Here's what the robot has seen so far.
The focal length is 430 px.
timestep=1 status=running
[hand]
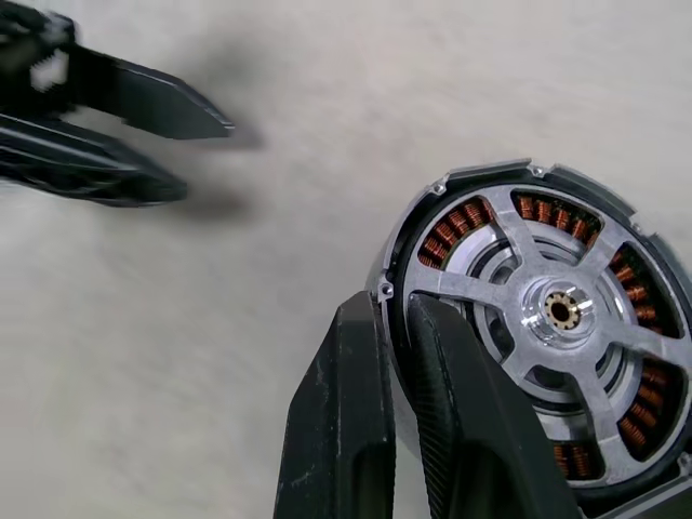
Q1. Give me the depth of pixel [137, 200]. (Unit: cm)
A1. Maybe 15.1 cm.

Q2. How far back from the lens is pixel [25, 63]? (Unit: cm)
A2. I'd say 15.1 cm.

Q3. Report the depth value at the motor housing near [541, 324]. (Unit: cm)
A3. Roughly 9.7 cm from the viewpoint.

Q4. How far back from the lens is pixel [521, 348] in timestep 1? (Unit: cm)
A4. Close to 9.7 cm.

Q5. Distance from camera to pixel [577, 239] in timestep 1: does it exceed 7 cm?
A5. yep

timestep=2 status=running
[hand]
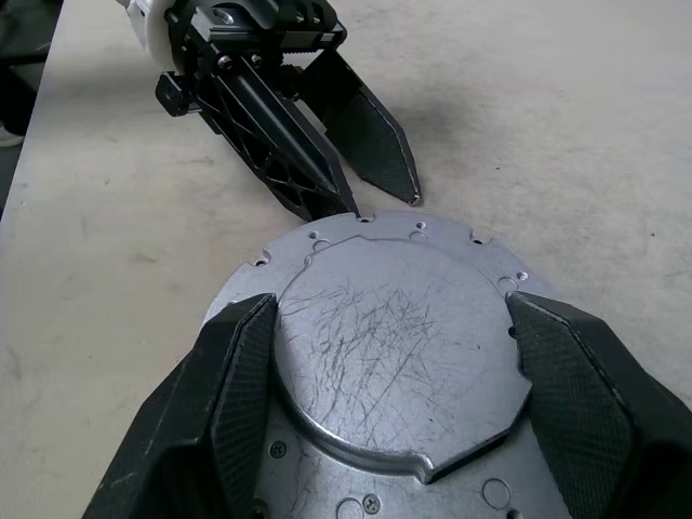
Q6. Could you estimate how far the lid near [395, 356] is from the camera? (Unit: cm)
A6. The depth is 9.2 cm.

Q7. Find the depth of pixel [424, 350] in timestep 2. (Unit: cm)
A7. 9.3 cm or so.

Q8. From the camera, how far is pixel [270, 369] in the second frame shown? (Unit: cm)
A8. Roughly 9.0 cm from the viewpoint.

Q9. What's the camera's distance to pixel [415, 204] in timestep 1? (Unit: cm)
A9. About 11.2 cm from the camera.

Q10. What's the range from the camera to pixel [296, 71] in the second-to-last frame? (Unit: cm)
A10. It's about 21.2 cm away.

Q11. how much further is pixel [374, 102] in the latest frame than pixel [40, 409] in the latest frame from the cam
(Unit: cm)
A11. Approximately 5.1 cm.

